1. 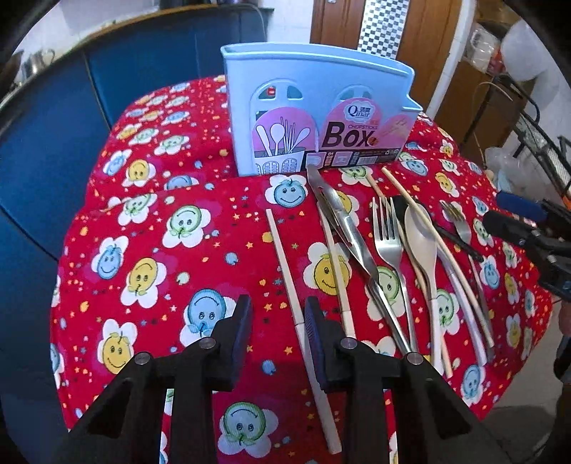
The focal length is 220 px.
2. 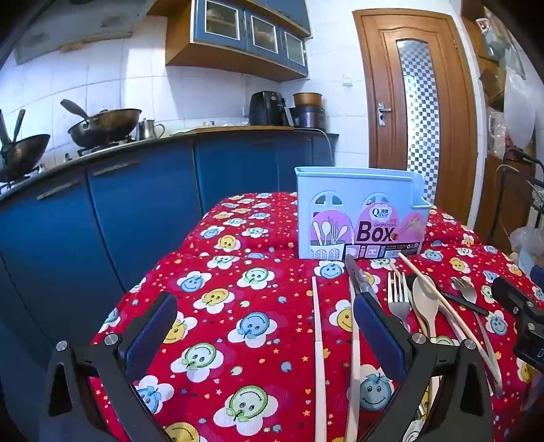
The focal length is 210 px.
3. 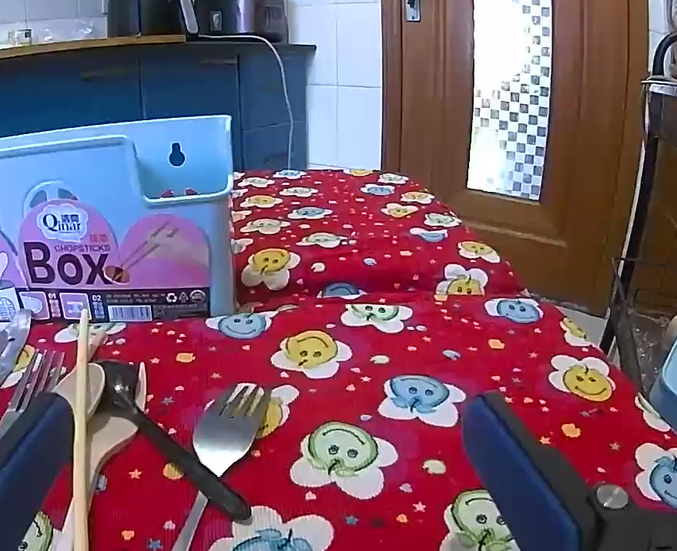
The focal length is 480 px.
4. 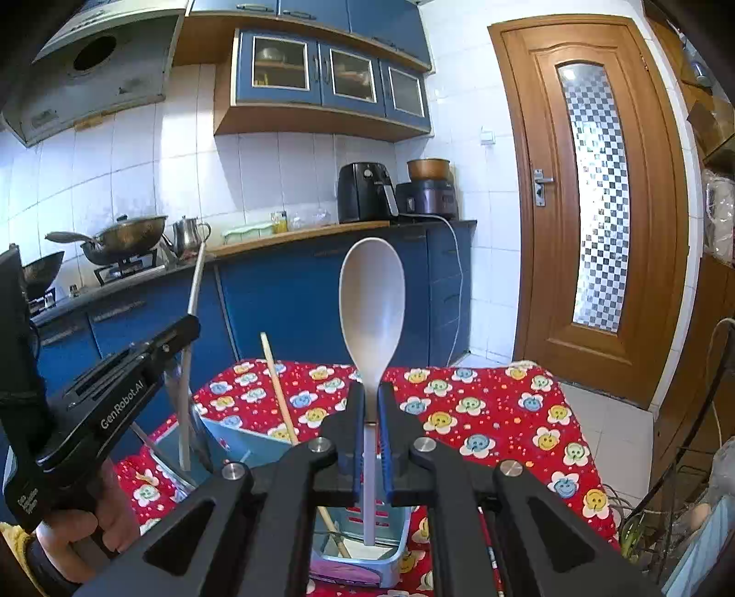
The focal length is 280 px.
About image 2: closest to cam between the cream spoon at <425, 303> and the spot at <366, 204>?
cream spoon at <425, 303>
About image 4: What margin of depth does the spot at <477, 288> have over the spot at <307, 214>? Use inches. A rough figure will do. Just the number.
16
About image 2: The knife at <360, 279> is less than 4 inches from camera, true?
no
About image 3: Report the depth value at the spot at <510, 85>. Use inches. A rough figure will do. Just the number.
52
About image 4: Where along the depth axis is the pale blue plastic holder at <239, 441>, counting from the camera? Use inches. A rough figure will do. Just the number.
7
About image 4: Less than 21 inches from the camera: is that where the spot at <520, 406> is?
yes
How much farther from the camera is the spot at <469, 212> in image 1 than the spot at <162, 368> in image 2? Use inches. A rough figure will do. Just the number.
2
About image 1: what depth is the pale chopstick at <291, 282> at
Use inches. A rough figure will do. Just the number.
5
